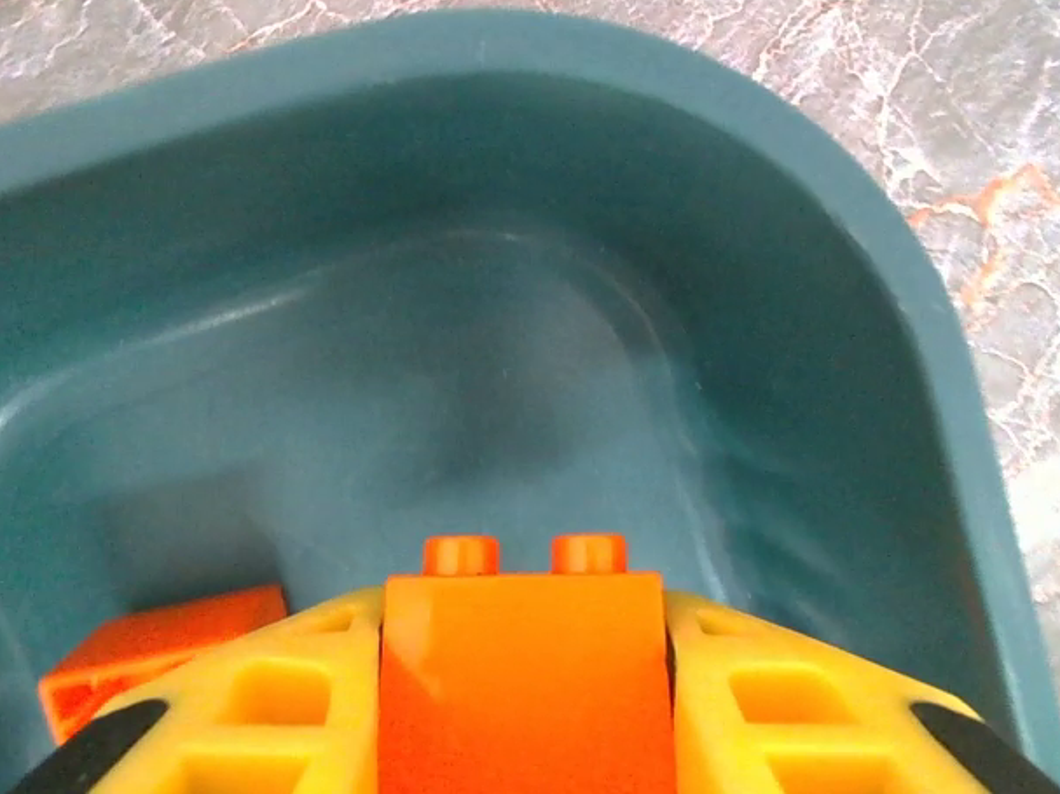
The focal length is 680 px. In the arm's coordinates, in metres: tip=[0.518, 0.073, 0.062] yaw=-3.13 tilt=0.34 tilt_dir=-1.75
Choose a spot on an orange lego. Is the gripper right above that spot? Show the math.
Orange lego: pixel (137, 646)
Where the gripper would land: (537, 626)
Offset right in the picture ≈ -0.064 m
Offset up in the picture ≈ -0.011 m
Picture right, in the arm's axes = (cos(yaw), sin(yaw)) = (cos(-3.13), sin(-3.13)) = (-1.000, -0.012)
Picture up, in the arm's axes = (-sin(yaw), cos(yaw)) = (0.012, -1.000)
Move = offset right × picture right + offset up × picture up = -0.064 × (-1.000, -0.012) + (-0.011) × (0.012, -1.000) = (0.064, 0.012) m
Goal = tip + move = (0.518, 0.073) + (0.064, 0.012) = (0.582, 0.085) m
Distance to move = √(0.064² + 0.012²) = 0.065 m
Lined up (within 0.02 m)? 0.065 ≥ 0.02, so no
